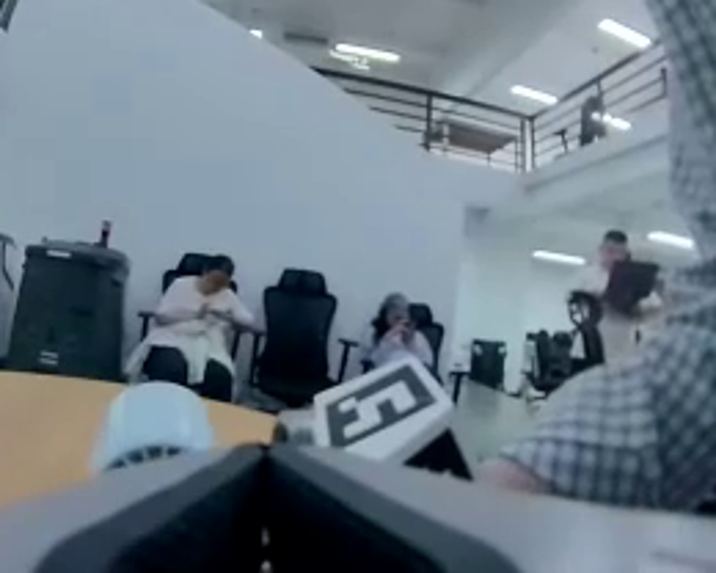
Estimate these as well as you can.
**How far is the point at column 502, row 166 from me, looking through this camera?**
Maybe 5.303 m.

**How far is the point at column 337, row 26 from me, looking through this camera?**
Maybe 5.706 m.

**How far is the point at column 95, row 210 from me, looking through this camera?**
Maybe 2.246 m.

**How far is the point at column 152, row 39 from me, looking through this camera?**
Maybe 2.329 m.

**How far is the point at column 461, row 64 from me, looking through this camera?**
Maybe 6.043 m.

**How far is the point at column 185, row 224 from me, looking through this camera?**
Maybe 2.427 m.

